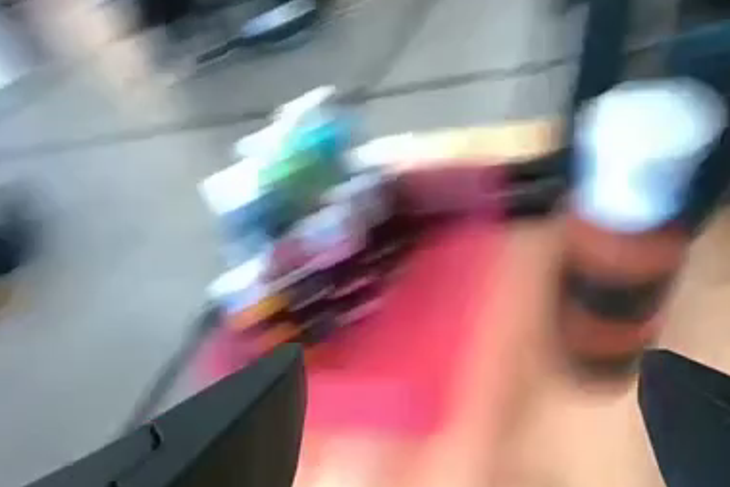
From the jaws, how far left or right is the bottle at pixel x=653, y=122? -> Right: 3.9 cm.
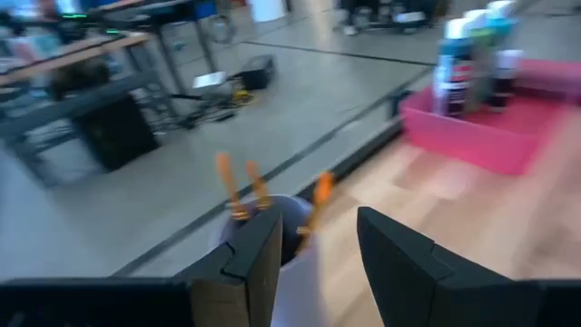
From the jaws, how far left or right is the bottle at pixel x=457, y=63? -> Right: 23.7 cm.
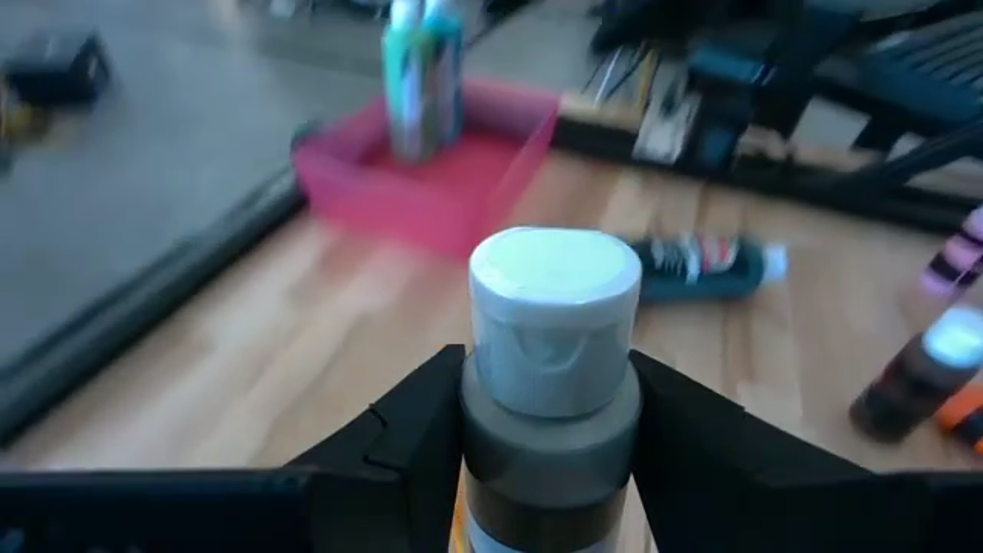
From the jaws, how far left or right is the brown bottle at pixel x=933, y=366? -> Right: 23.8 cm.
